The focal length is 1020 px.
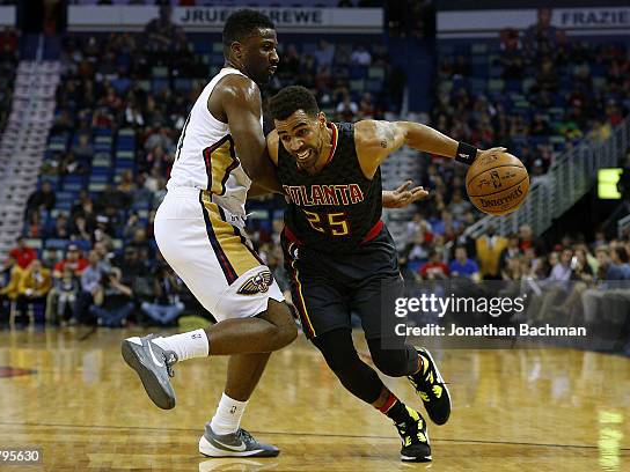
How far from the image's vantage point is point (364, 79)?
2201cm

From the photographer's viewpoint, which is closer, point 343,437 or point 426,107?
point 343,437

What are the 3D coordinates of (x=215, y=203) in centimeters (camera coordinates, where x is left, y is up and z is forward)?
(45, 15, 463)

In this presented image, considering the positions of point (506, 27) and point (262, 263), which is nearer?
point (262, 263)

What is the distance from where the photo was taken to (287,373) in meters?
8.70

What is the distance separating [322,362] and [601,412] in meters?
3.95

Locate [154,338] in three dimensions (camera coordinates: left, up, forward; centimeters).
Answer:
(70, -44, 441)

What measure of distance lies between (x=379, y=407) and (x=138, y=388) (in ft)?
10.0

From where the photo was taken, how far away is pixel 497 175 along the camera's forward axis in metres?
4.90

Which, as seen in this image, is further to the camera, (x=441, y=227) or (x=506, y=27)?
(x=506, y=27)

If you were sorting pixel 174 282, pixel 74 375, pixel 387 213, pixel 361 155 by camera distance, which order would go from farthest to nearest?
pixel 387 213 > pixel 174 282 > pixel 74 375 > pixel 361 155

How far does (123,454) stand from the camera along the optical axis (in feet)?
15.4

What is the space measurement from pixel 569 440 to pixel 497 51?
1869 centimetres

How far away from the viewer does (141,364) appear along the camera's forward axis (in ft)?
13.7

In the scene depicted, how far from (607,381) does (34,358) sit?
5.40m

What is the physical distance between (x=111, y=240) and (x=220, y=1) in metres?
9.38

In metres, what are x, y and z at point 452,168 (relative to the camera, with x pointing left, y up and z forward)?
(-2.46, 1.22, 18.23)

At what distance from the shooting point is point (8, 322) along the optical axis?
15393 mm

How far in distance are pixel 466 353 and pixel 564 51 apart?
1303 cm

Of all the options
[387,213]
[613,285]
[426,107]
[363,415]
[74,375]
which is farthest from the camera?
[426,107]

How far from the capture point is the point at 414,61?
23229 millimetres

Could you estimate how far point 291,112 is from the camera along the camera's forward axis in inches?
174

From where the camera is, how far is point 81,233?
650 inches
